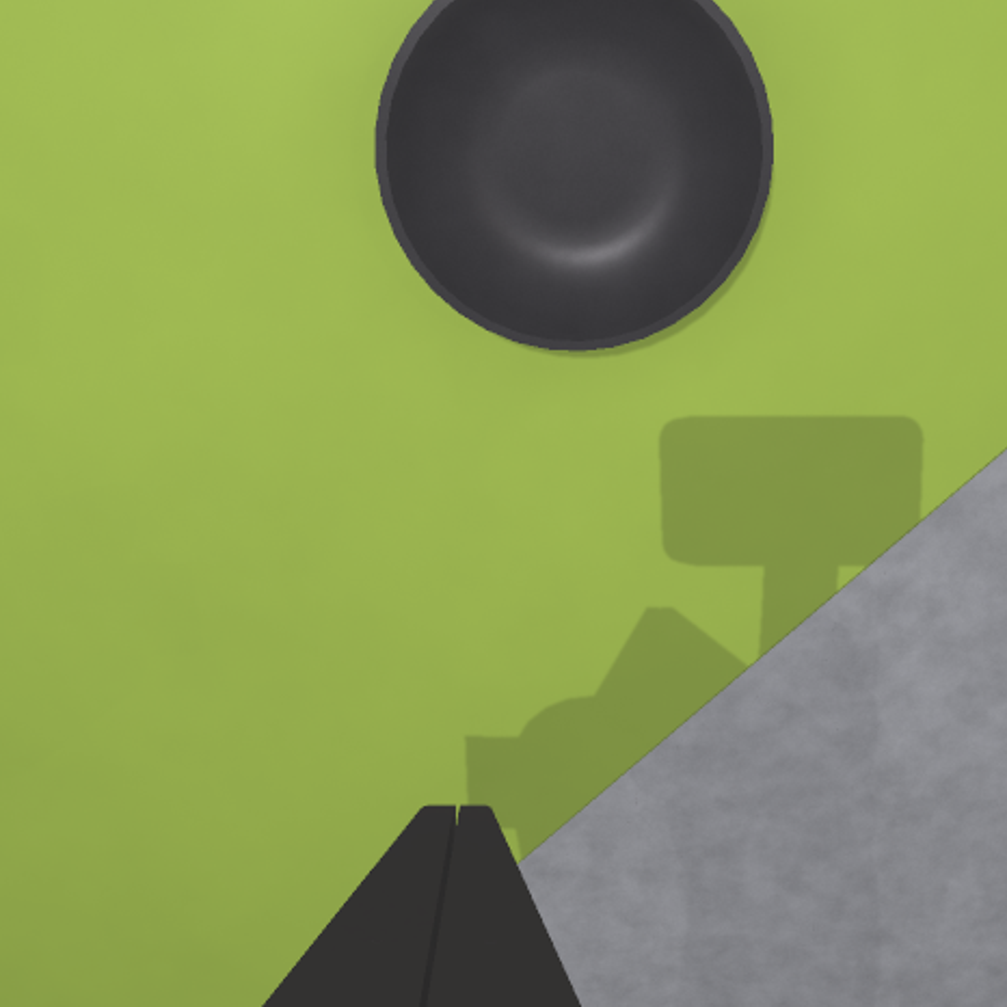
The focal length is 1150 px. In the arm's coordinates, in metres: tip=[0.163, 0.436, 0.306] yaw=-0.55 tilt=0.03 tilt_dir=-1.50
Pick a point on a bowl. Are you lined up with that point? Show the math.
Bowl: at (573, 152)
Going straight down, the gripper lands at: (530, 196)
Offset right in the image ≈ 0.012 m
Offset up in the image ≈ 0.012 m
Image right, in the arm's axes = (cos(yaw), sin(yaw)) = (cos(-0.55), sin(-0.55)) = (0.853, -0.523)
Image up, in the arm's axes = (-sin(yaw), cos(yaw)) = (0.523, 0.853)
Move = offset right × image right + offset up × image up = 0.012 × (0.853, -0.523) + 0.012 × (0.523, 0.853) = (0.017, 0.004) m
New position = tip + move = (0.163, 0.436) + (0.017, 0.004) = (0.180, 0.440) m
Length of the move = √(0.017² + 0.004²) = 0.017 m
Lined up (within 0.02 m)? 0.017 < 0.02, so yes
